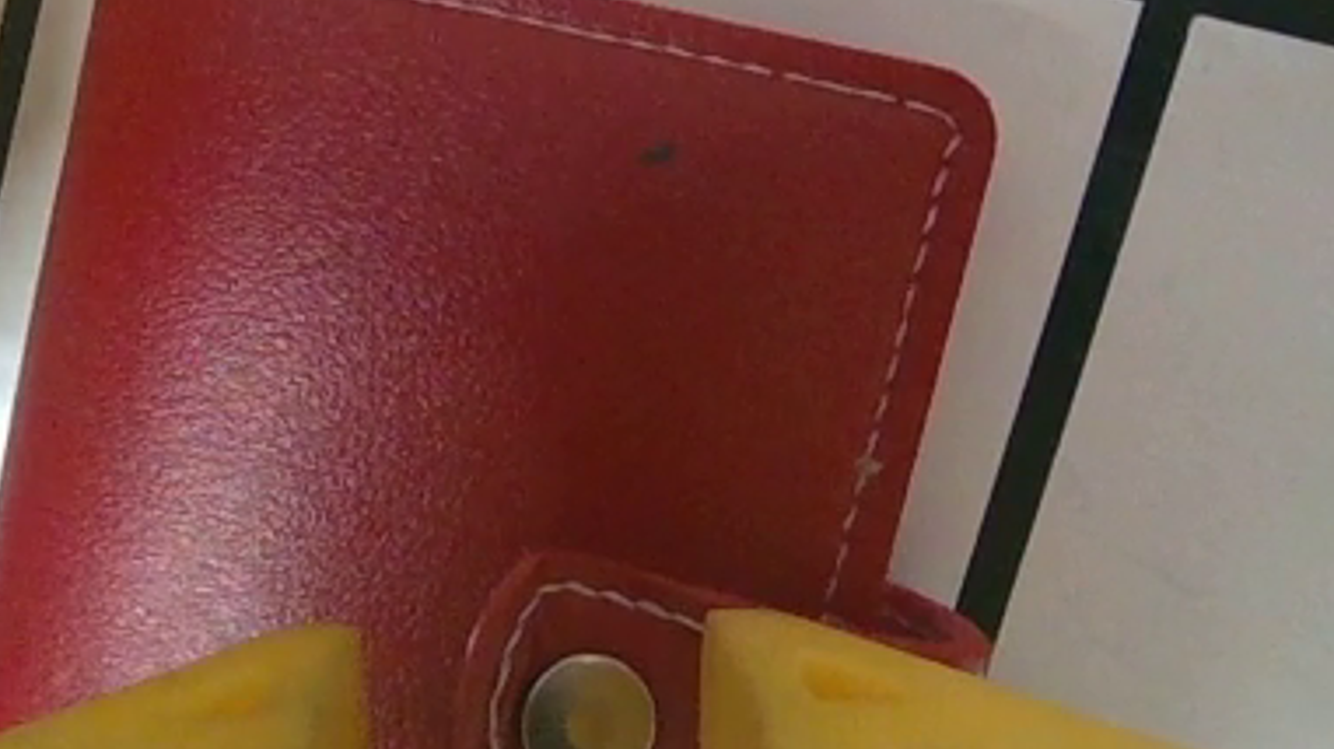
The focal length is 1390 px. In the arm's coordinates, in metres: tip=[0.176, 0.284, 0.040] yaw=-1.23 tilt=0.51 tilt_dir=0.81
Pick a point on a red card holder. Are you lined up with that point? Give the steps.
Red card holder: at (488, 316)
Spot straight below the gripper: (561, 645)
Error right in the image ≈ -0.006 m
Error up in the image ≈ 0.024 m
Image right, in the arm's axes = (cos(yaw), sin(yaw)) = (cos(-1.23), sin(-1.23)) = (0.334, -0.942)
Image up, in the arm's axes = (-sin(yaw), cos(yaw)) = (0.942, 0.334)
Move = error right × image right + error up × image up = -0.006 × (0.334, -0.942) + 0.024 × (0.942, 0.334) = (0.021, 0.014) m
Goal = tip + move = (0.176, 0.284) + (0.021, 0.014) = (0.197, 0.298) m
Distance to move = √(0.021² + 0.014²) = 0.025 m
Lined up (within 0.02 m)? 0.025 ≥ 0.02, so no
